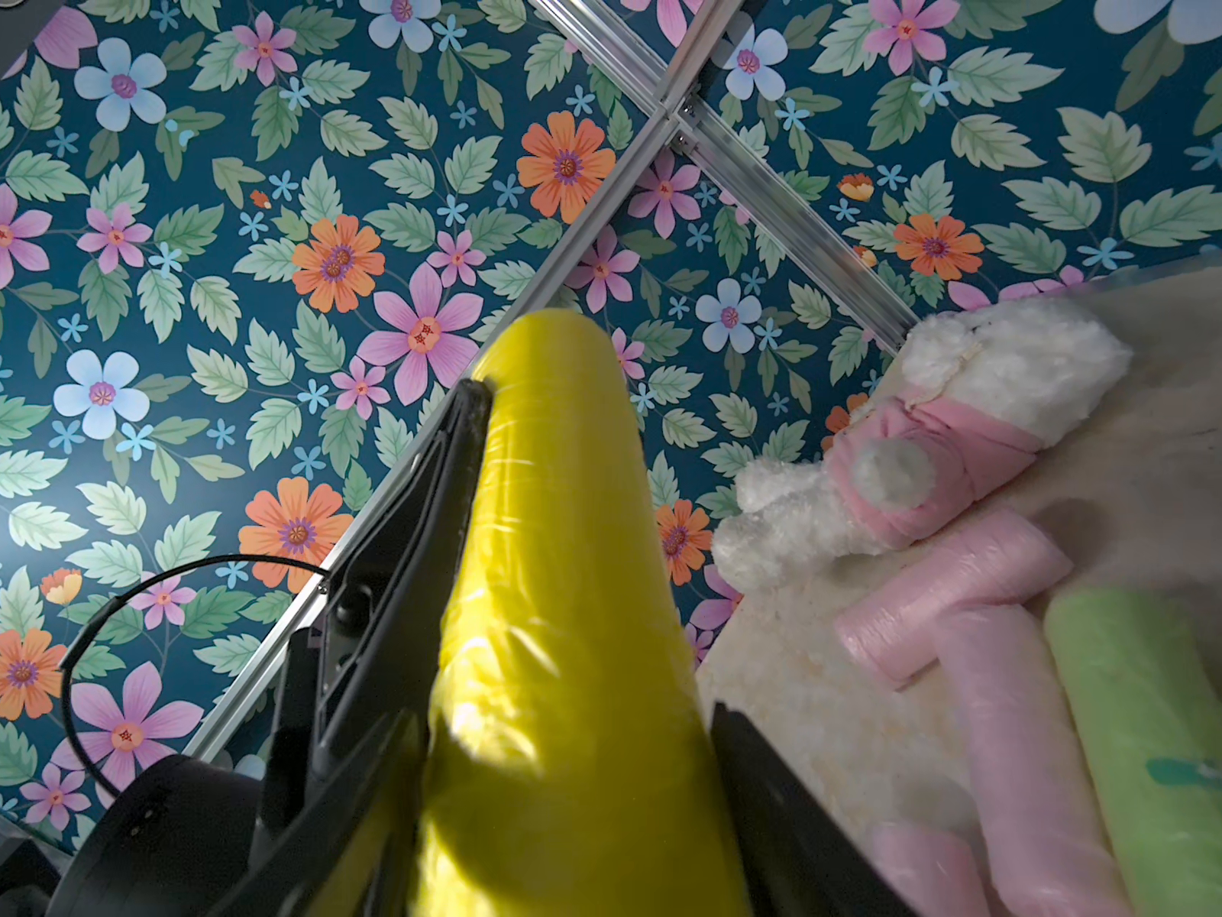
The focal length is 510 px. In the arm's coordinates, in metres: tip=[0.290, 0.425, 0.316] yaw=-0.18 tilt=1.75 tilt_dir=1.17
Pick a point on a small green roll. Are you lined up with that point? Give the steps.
Small green roll: pixel (1157, 733)
Going straight down, the gripper lands at: (550, 740)
Error right in the picture: about 0.099 m
Error up in the picture: about 0.106 m
Picture right, in the arm's axes = (cos(yaw), sin(yaw)) = (cos(-0.18), sin(-0.18)) = (0.984, -0.179)
Picture up, in the arm's axes = (-sin(yaw), cos(yaw)) = (0.179, 0.984)
Move = error right * picture right + error up * picture up = 0.099 * (0.984, -0.179) + 0.106 * (0.179, 0.984) = (0.116, 0.087) m
Goal = tip + move = (0.290, 0.425) + (0.116, 0.087) = (0.406, 0.512) m
Distance to move = sqrt(0.116^2 + 0.087^2) = 0.145 m
Lined up (within 0.02 m)? 0.145 >= 0.02, so no
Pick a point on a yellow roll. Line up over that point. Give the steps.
Yellow roll: pixel (571, 794)
Going straight down, the gripper lands at: (550, 740)
Error right in the picture: about 0.011 m
Error up in the picture: about -0.025 m
Picture right, in the arm's axes = (cos(yaw), sin(yaw)) = (cos(-0.18), sin(-0.18)) = (0.984, -0.179)
Picture up, in the arm's axes = (-sin(yaw), cos(yaw)) = (0.179, 0.984)
Move = error right * picture right + error up * picture up = 0.011 * (0.984, -0.179) + (-0.025) * (0.179, 0.984) = (0.006, -0.027) m
Goal = tip + move = (0.290, 0.425) + (0.006, -0.027) = (0.296, 0.398) m
Distance to move = sqrt(0.006^2 + (-0.027)^2) = 0.028 m
Already lined up (within 0.02 m)? 0.028 >= 0.02, so no
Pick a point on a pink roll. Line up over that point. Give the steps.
Pink roll: pixel (994, 562)
Going straight down, the gripper lands at: (550, 740)
Error right in the picture: about 0.133 m
Error up in the picture: about 0.222 m
Picture right, in the arm's axes = (cos(yaw), sin(yaw)) = (cos(-0.18), sin(-0.18)) = (0.984, -0.179)
Picture up, in the arm's axes = (-sin(yaw), cos(yaw)) = (0.179, 0.984)
Move = error right * picture right + error up * picture up = 0.133 * (0.984, -0.179) + 0.222 * (0.179, 0.984) = (0.171, 0.195) m
Goal = tip + move = (0.290, 0.425) + (0.171, 0.195) = (0.461, 0.620) m
Distance to move = sqrt(0.171^2 + 0.195^2) = 0.259 m
Already lined up (within 0.02 m)? 0.259 >= 0.02, so no
